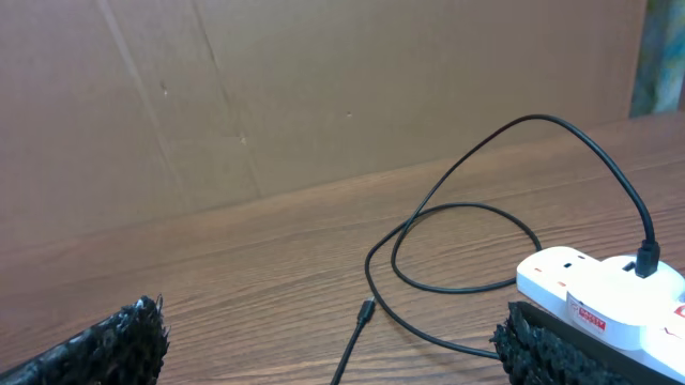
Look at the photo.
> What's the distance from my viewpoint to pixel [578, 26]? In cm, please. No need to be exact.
That's 54 centimeters.
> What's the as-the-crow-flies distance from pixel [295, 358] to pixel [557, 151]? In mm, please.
506 millimeters or so.
